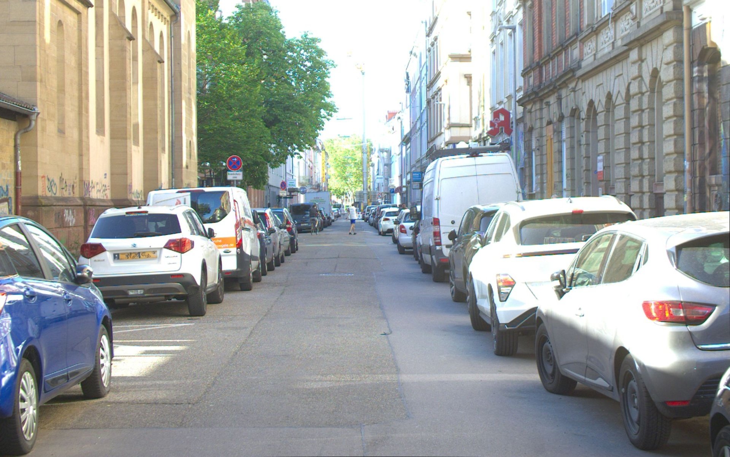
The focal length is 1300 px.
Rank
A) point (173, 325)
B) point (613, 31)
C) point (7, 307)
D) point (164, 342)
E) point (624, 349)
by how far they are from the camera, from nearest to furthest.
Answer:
point (7, 307), point (624, 349), point (164, 342), point (173, 325), point (613, 31)

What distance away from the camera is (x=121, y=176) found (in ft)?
122

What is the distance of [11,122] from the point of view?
25139 mm

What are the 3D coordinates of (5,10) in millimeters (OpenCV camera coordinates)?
(-7269, -4299, 26480)

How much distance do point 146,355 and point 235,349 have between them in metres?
0.98

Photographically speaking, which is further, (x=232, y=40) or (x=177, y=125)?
(x=232, y=40)

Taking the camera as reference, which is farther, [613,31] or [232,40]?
[232,40]

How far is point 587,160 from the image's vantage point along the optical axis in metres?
33.2

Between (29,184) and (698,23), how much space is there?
43.9ft

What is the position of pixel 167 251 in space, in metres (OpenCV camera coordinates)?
(-2.70, 0.38, 18.01)

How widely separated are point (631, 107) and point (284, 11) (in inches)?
1740

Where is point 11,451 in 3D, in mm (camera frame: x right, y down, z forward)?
(-2106, 1356, 7807)

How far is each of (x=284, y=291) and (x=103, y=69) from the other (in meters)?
13.7

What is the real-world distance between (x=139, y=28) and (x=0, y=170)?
13594mm

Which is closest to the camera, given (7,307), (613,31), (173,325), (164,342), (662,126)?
(7,307)

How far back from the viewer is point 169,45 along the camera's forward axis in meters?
46.6

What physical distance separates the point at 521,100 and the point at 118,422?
3706 centimetres

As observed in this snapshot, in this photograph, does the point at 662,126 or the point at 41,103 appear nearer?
the point at 662,126

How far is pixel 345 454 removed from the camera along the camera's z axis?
8.09m

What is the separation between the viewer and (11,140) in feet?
82.5

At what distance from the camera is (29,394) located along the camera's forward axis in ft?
25.2

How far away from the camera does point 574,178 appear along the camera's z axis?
3522 cm

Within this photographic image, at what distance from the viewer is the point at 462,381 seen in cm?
1161
